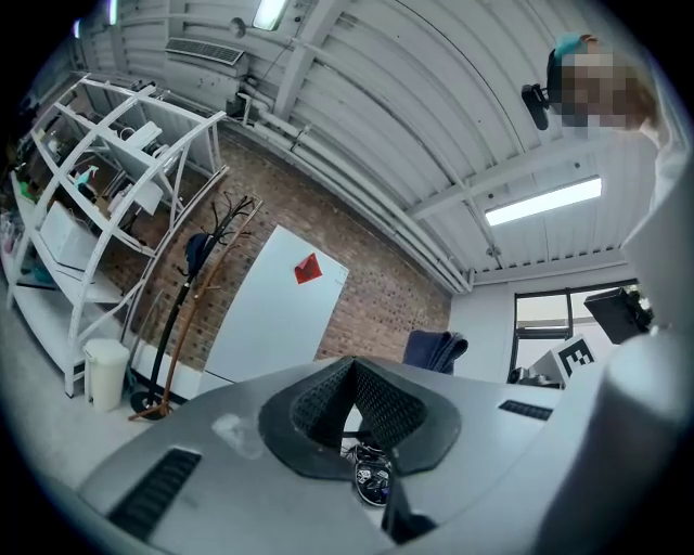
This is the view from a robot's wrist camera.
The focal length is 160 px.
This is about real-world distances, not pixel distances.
- Straight-line distance, the point at <490, 294> to the point at <498, 320>? Roughly is fine.
- about 50 cm
- Which object has the greater depth, the point at <472, 280> or the point at <473, 374>?
- the point at <472, 280>
- What's nearer the camera in this picture, the point at <498, 320> or the point at <229, 279>?
- the point at <229, 279>
- Give the depth of the point at <490, 294> relative to the camera. Roughly is fine.
- about 240 cm
- Estimate depth: the point at <395, 260>. Roughly is fine.
- about 220 cm
- Looking at this photo, what's the depth of the point at <436, 273>? Roughly is fine.
- about 251 cm
